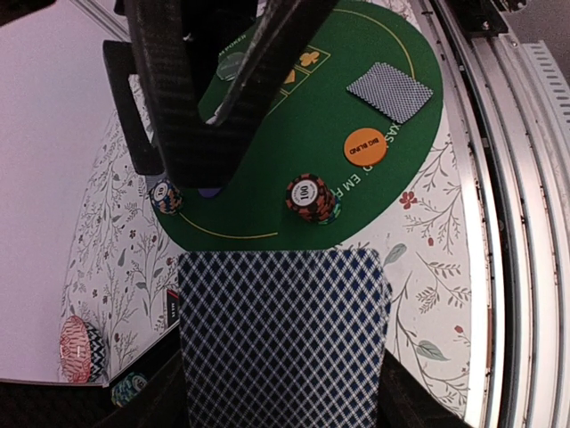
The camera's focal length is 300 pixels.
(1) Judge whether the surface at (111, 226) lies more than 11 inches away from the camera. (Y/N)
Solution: Y
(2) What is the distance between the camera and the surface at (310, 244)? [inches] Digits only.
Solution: 12.5
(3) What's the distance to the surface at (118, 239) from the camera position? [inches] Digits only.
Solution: 18.5
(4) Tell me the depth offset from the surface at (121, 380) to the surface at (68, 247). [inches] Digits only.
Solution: 8.5
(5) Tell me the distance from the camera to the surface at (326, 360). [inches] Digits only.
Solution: 2.9
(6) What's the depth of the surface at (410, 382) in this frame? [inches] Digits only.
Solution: 2.7
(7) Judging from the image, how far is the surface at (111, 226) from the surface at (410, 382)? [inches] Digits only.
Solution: 21.6
